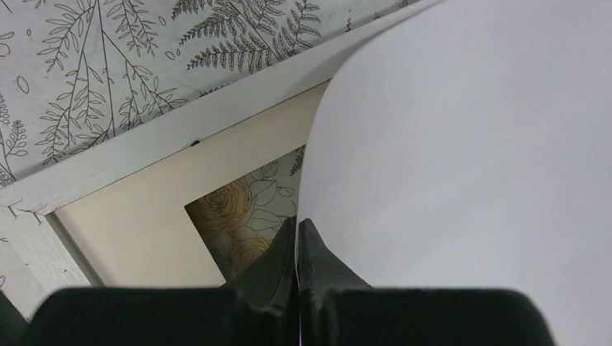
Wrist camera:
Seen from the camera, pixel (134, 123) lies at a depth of 18.1 cm.
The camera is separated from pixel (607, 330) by 29.3 cm.
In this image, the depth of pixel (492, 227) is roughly 24.1 cm.
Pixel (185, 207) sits 19.3 cm from the camera.
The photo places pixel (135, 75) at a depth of 17.9 cm.
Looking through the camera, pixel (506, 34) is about 21.8 cm away.
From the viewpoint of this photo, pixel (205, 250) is 18.3 cm away.
